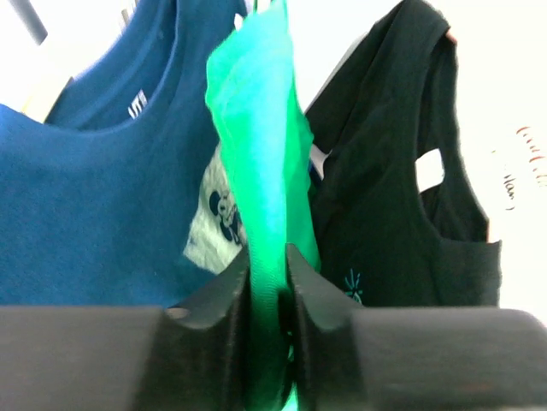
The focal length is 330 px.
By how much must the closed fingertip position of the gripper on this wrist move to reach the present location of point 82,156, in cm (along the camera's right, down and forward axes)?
(-10.8, -4.9, 4.0)

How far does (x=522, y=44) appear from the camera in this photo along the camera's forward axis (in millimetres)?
261

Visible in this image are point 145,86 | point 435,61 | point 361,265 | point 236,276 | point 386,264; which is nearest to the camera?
point 236,276

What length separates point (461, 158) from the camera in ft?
0.843

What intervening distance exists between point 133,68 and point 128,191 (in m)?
0.090

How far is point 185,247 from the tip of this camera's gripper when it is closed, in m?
0.176

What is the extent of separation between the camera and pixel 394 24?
35.5 cm

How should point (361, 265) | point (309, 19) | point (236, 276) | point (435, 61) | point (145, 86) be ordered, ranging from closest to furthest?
point (236, 276)
point (145, 86)
point (435, 61)
point (361, 265)
point (309, 19)

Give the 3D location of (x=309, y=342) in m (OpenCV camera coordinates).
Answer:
(0.007, 0.026, 0.066)

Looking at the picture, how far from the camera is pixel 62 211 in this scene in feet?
0.602

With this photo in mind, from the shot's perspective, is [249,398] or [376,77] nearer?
[249,398]

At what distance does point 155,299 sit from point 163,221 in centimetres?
6.3

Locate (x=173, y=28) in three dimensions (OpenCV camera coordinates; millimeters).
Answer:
(-80, -142, 260)

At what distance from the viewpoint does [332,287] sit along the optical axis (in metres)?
0.095

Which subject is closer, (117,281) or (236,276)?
(236,276)

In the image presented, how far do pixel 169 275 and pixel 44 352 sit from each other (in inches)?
10.42

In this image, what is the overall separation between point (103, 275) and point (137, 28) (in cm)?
17.3

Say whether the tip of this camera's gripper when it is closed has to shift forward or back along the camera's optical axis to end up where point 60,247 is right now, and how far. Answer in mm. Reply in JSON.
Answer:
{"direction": "forward", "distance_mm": 36}

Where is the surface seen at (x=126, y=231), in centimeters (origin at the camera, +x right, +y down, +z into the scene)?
(-10.5, 1.6, 23.4)

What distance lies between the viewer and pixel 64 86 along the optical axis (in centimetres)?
18.5

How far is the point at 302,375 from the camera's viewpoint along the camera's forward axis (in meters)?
0.081

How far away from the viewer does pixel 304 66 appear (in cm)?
50.2

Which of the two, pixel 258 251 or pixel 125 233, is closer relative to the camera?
pixel 258 251

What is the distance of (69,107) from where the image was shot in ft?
0.627

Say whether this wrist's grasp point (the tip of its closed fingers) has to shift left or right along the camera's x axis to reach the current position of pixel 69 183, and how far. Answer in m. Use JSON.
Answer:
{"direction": "left", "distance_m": 0.113}

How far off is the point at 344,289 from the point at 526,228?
19.7 centimetres

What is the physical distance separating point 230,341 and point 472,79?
11.69 inches
